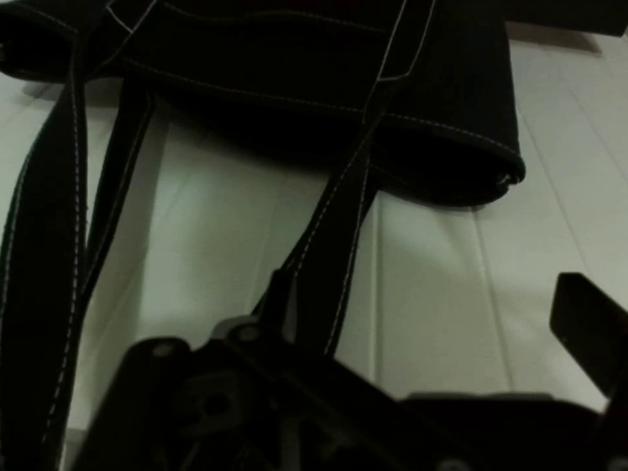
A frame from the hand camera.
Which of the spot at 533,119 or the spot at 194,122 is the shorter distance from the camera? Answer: The spot at 194,122
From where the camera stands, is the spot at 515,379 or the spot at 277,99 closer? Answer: The spot at 515,379
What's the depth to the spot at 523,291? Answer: ~0.353 m
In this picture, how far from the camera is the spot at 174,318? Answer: ~0.308 m
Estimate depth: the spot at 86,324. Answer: ~0.300 m
